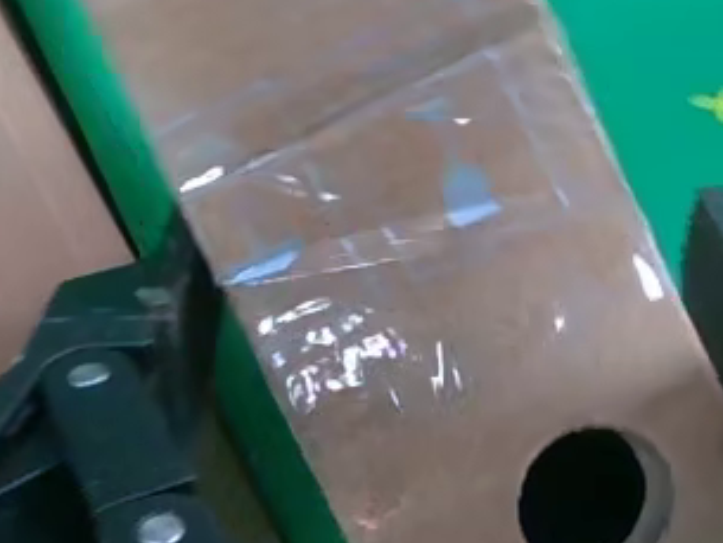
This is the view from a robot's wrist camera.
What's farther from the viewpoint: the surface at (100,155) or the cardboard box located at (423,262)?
the surface at (100,155)
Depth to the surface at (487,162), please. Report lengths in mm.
133 millimetres
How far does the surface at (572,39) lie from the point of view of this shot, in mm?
367 millimetres
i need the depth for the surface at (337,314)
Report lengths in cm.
13.6 centimetres
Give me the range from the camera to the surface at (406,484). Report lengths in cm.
13.7 centimetres
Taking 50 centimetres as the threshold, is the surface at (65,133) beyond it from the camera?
no
